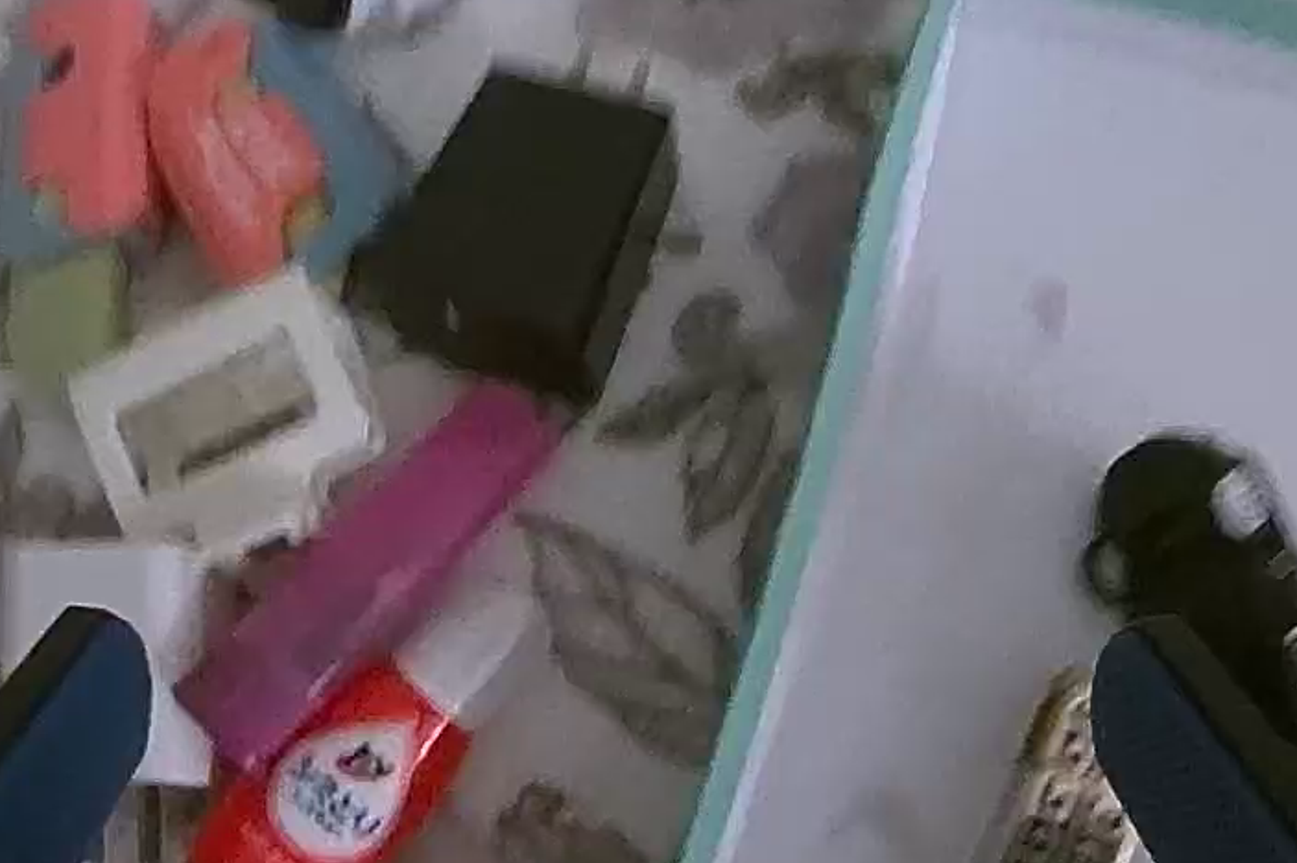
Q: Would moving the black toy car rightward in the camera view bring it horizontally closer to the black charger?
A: no
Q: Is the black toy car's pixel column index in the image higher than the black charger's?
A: yes
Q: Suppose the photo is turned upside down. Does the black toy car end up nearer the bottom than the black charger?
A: no
